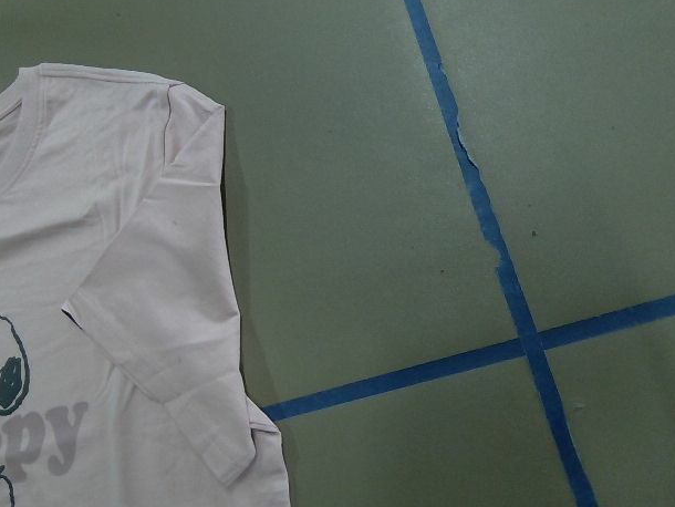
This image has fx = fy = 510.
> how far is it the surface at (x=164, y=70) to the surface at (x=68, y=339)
About 20.8cm
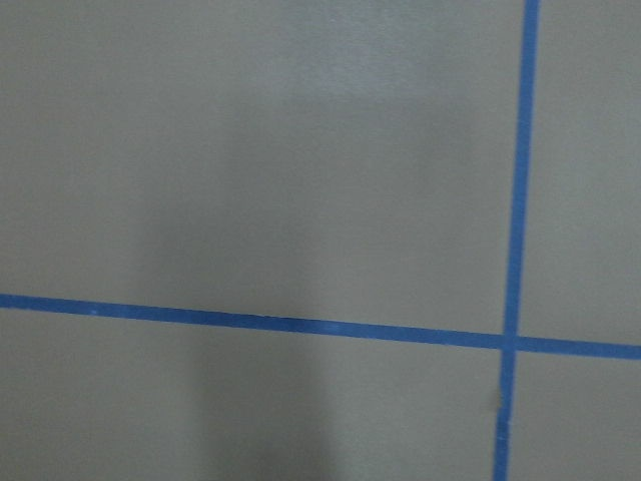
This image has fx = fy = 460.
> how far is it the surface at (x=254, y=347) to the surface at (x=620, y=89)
About 30.4cm
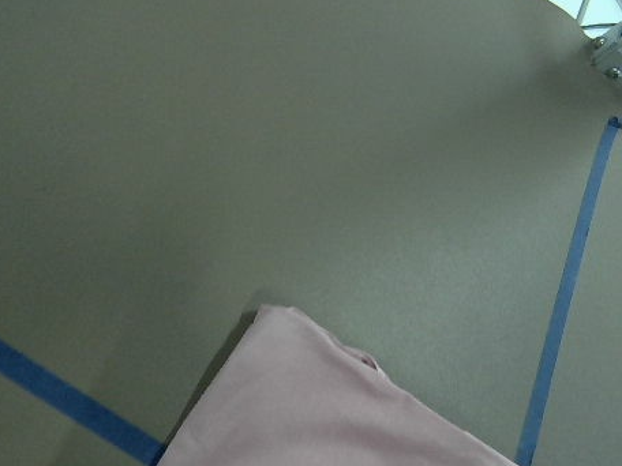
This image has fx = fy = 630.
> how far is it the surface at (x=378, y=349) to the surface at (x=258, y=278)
About 6.9cm
